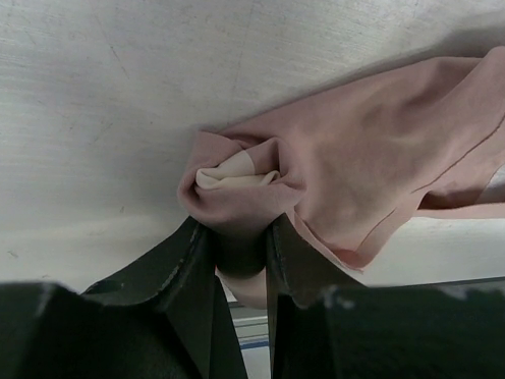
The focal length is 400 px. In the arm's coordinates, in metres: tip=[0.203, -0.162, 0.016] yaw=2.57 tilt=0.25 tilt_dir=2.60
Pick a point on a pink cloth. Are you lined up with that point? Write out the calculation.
Pink cloth: pixel (374, 152)
Going straight down, the gripper lands at: (244, 207)
Offset right in the image ≈ 0.048 m
Offset up in the image ≈ 0.018 m
Image right, in the arm's axes = (cos(yaw), sin(yaw)) = (cos(2.57), sin(2.57)) = (-0.841, 0.541)
Image up, in the arm's axes = (-sin(yaw), cos(yaw)) = (-0.541, -0.841)
Move = offset right * image right + offset up * image up = 0.048 * (-0.841, 0.541) + 0.018 * (-0.541, -0.841) = (-0.050, 0.011) m
New position = tip + move = (0.203, -0.162) + (-0.050, 0.011) = (0.153, -0.151) m
Distance to move = sqrt((-0.050)^2 + 0.011^2) = 0.051 m
Lined up (within 0.02 m)? 0.051 >= 0.02, so no
